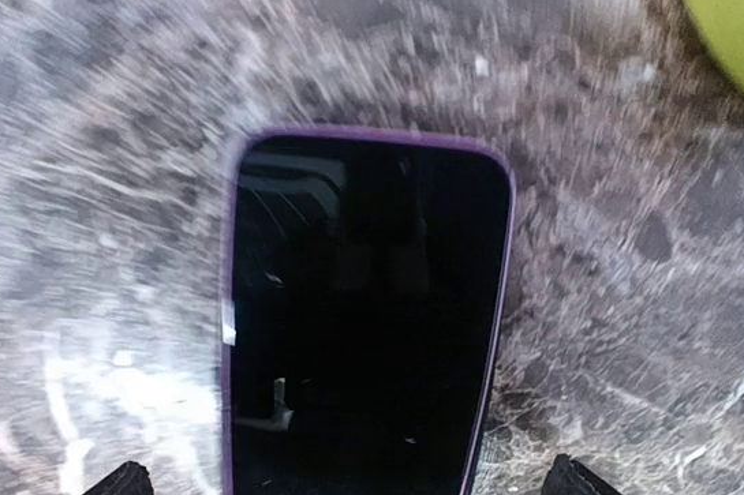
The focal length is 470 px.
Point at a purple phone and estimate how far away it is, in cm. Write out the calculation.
Location: (369, 247)
Endpoints: (225, 347), (492, 373)
Size in the image = √((492 - 225)² + (373 - 347)²) = 268 px
Physical size ≈ 7.1 cm
Depth = focal length · physical size / size in the image = 470 · 7.1 / 268 = 12.5 cm
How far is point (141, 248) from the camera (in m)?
0.14
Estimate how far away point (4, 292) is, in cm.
14.1
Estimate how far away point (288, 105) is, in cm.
13.2
